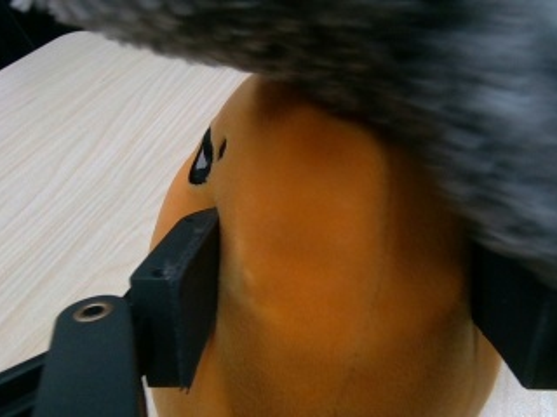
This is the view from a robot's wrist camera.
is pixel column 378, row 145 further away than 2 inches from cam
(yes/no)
Yes
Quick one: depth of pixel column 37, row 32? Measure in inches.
Pixel column 37, row 32 has a depth from the camera of 51.0 inches.
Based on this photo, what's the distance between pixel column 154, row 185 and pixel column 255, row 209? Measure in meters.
Between pixel column 154, row 185 and pixel column 255, row 209, the distance is 0.214 meters.
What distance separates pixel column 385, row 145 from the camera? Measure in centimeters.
From the viewpoint of this photo, pixel column 385, row 145 is 6.9 centimeters away.
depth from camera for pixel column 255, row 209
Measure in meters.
The z-distance from the camera to pixel column 255, row 209 is 0.078 meters.
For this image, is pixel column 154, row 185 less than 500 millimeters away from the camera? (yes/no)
Yes
